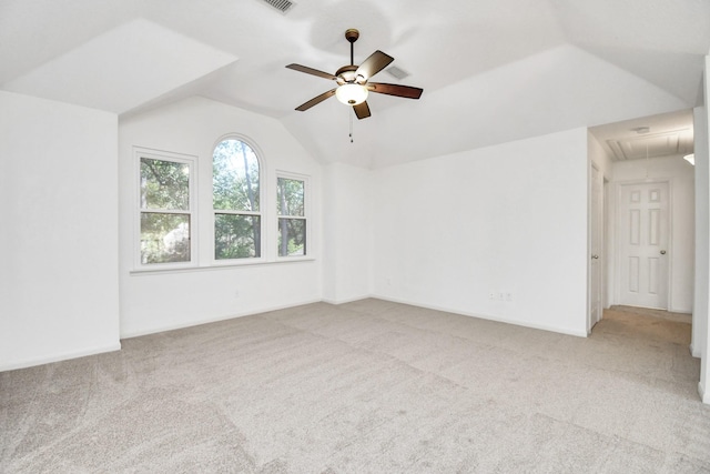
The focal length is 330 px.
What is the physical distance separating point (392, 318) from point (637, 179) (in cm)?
457

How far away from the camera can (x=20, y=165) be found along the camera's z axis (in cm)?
306

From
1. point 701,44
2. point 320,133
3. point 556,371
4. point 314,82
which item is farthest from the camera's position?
point 320,133

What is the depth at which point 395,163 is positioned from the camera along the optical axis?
19.7 ft

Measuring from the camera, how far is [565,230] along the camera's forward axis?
4109 millimetres

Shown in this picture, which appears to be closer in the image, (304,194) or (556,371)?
(556,371)

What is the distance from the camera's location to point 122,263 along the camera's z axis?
394 cm

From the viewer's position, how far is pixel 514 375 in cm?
290

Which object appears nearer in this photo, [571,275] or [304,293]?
[571,275]

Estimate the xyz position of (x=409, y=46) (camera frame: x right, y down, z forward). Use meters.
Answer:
(0.54, -1.89, 3.26)

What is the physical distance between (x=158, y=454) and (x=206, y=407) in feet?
1.63

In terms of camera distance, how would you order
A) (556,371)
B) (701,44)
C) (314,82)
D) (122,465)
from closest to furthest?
(122,465), (701,44), (556,371), (314,82)

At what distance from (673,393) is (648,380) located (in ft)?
0.78

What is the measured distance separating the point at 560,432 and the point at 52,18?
4.54m

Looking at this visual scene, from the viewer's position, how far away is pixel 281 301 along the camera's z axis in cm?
551

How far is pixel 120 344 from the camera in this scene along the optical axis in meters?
3.62

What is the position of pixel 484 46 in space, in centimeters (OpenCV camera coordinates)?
(126, -186, 321)

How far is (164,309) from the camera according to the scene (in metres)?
4.25

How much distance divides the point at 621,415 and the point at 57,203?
16.7 ft

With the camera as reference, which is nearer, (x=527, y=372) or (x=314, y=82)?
(x=527, y=372)

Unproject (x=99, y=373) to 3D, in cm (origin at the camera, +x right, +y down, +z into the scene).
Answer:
(-229, 122, 295)

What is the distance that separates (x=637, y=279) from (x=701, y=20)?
4.60 meters

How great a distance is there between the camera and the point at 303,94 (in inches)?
174
